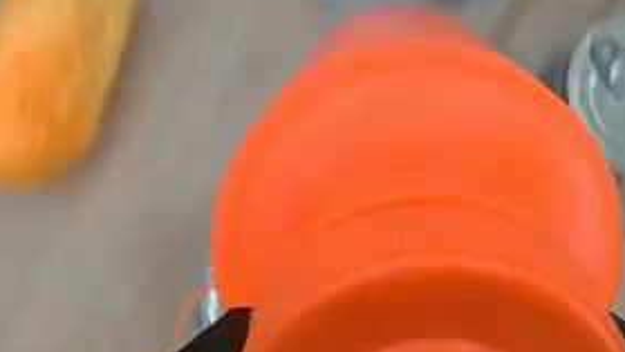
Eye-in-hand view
- Where along the depth axis is the point at (x=404, y=261), counting from the camera, in centimeters? Tell me briefly.
- Roughly 8 cm.
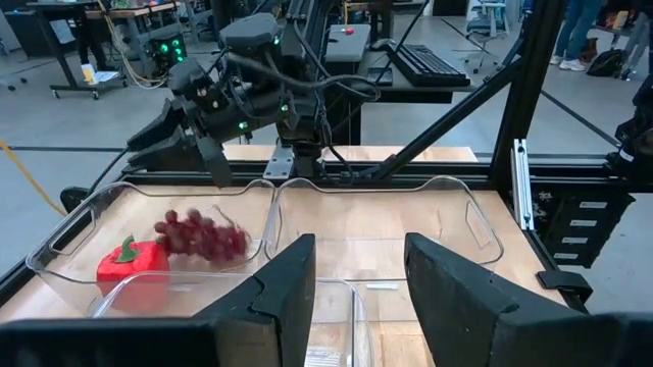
- Where along the depth axis is the point at (x=404, y=87), counting from the camera, in centimeters? Tell me briefly.
- Roughly 96 cm.
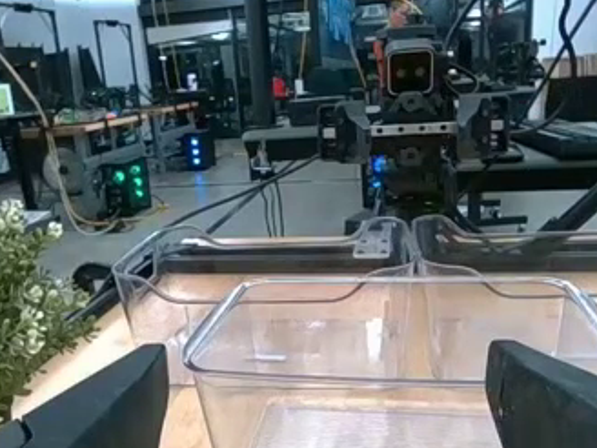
- Where along the depth axis is the point at (x=153, y=20), counting from the camera, in centimeters? Tell me briefly.
- Roughly 510 cm.
